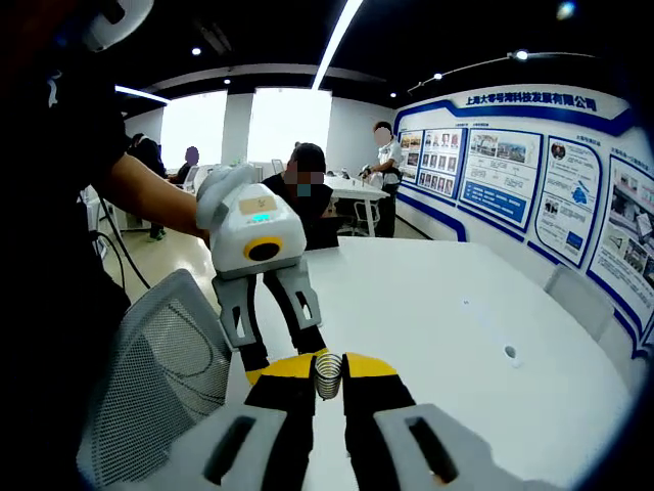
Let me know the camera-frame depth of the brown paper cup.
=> I can't spot any brown paper cup.
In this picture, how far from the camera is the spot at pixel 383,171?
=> about 262.1 cm
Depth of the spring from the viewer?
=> about 10.4 cm
